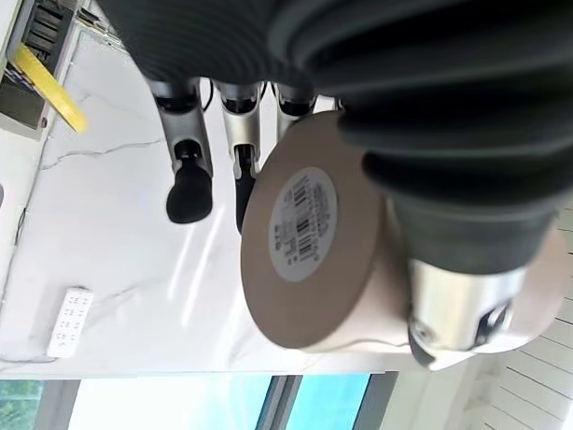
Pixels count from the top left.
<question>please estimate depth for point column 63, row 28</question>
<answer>66.7 cm</answer>
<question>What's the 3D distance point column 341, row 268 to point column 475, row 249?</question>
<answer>3.6 cm</answer>
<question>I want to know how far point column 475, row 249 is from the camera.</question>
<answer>6.3 cm</answer>
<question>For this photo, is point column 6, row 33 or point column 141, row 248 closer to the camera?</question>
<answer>Point column 6, row 33</answer>
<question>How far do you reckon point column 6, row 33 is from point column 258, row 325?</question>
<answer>53.5 cm</answer>
